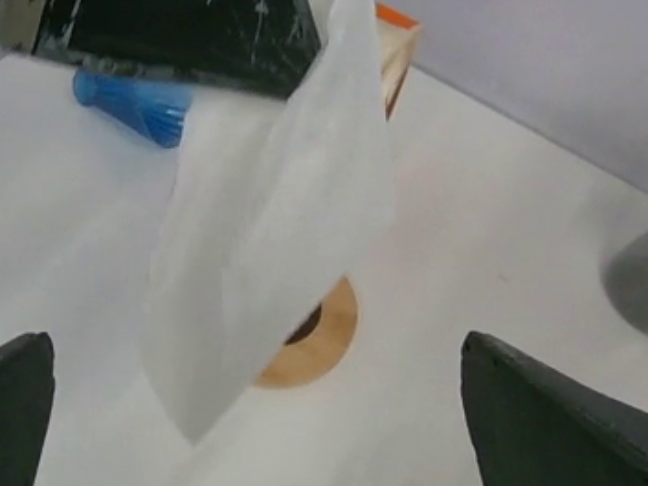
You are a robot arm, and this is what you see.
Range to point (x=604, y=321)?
551 millimetres.

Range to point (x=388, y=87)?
505 millimetres.

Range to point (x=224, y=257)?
184 millimetres.

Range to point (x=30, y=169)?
534 millimetres.

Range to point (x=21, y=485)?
123 millimetres.

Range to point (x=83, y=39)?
138 millimetres.

